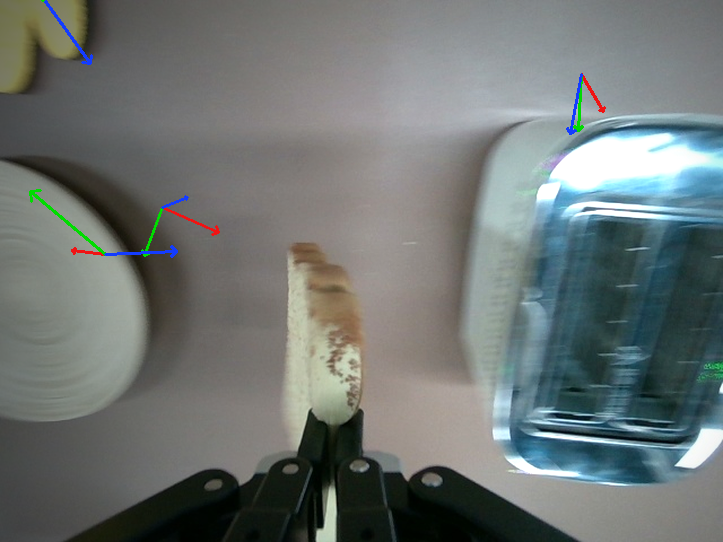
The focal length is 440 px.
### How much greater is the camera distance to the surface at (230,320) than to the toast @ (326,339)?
34.7 cm

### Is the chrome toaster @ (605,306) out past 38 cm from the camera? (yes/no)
no

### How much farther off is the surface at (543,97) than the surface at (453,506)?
29.7 cm

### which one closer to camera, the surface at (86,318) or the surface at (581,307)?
the surface at (581,307)

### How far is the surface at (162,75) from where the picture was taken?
41.5 cm

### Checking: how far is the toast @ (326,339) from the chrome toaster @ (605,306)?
20.6 cm

